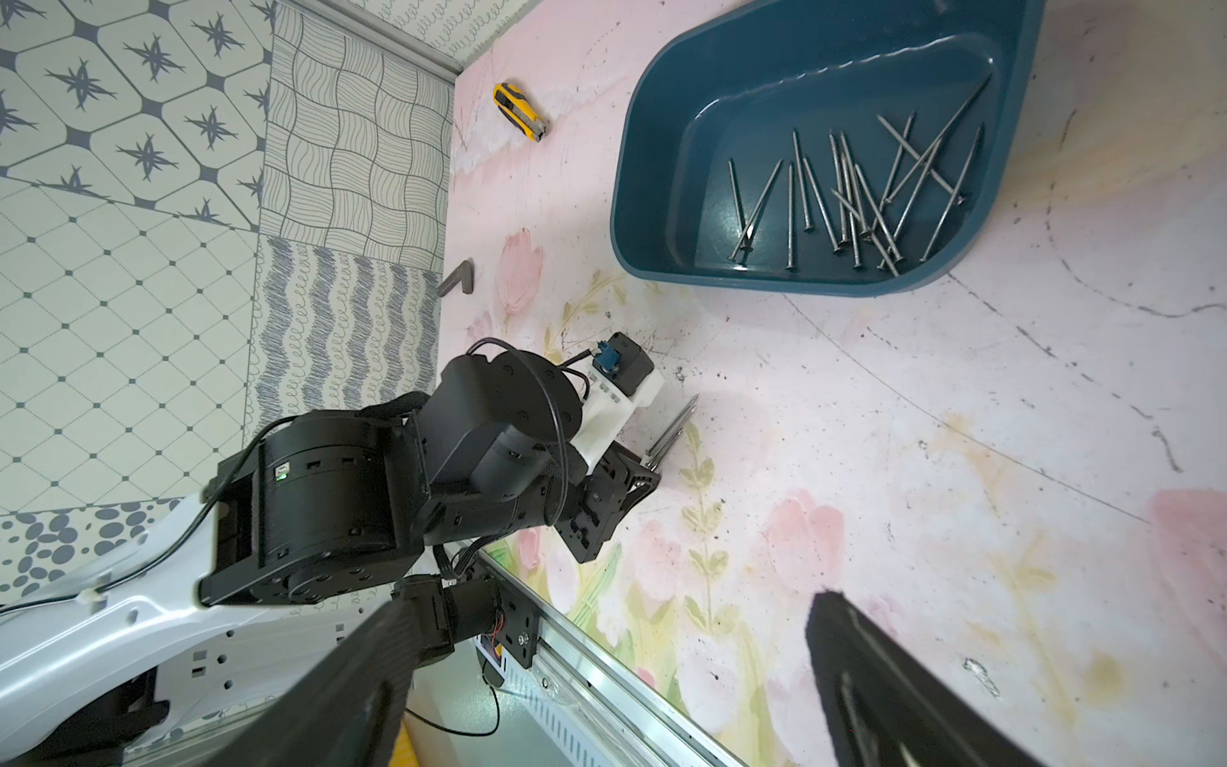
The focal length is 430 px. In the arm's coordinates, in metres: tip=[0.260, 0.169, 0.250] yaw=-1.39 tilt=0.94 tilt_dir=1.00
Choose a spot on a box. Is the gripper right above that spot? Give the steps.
Box: pixel (637, 199)
Spot straight below the gripper: (888, 502)
Error right in the image ≈ -0.157 m
Error up in the image ≈ 0.221 m
Image right, in the arm's axes = (cos(yaw), sin(yaw)) = (cos(-1.39), sin(-1.39)) = (0.180, -0.984)
Image up, in the arm's axes = (-sin(yaw), cos(yaw)) = (0.984, 0.180)
Move = error right × image right + error up × image up = -0.157 × (0.180, -0.984) + 0.221 × (0.984, 0.180) = (0.189, 0.194) m
Goal = tip + move = (0.260, 0.169) + (0.189, 0.194) = (0.449, 0.363) m
Distance to move = √(0.189² + 0.194²) = 0.271 m
Lined up (within 0.02 m)? 0.271 ≥ 0.02, so no
